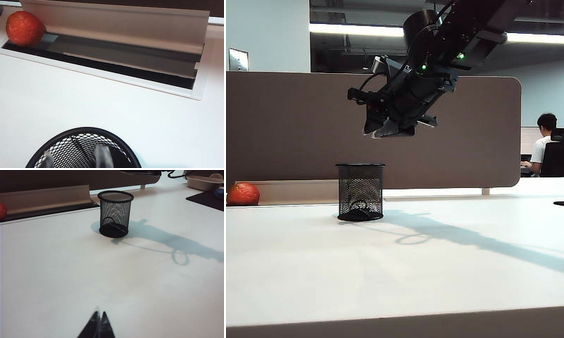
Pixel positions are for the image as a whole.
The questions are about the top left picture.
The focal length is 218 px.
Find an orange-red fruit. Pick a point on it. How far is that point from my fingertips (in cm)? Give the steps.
Where the fingertips would meet: pixel (75, 159), depth ≈ 9.6 cm
Orange-red fruit: pixel (24, 28), depth ≈ 42.9 cm
Forward = object depth - fingertip depth = 42.9 - 9.6 = 33.3 cm
Right of the fingertips ≈ -13.0 cm
Down from the fingertips ≈ -12.6 cm
Distance = √(forward² + right² + down²) = √(33.3² + (-13.0)² + (-12.6)²) = 37.9 cm
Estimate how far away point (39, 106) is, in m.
0.344
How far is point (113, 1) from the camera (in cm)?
41.2
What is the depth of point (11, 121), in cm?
33.7
